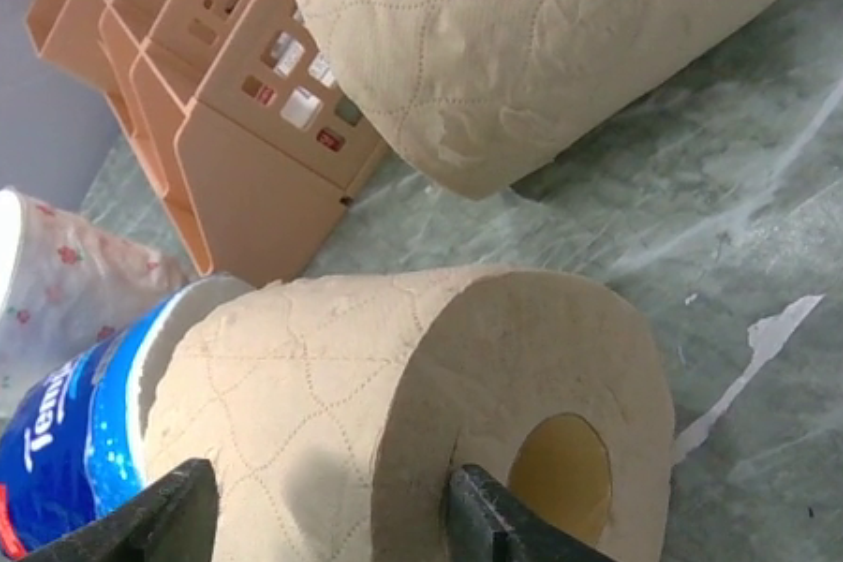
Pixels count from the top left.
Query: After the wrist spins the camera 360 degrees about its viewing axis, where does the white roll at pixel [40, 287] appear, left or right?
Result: Left
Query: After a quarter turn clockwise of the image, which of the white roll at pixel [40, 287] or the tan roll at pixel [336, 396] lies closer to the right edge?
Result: The white roll
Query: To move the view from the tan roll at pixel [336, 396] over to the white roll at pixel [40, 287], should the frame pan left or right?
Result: Left
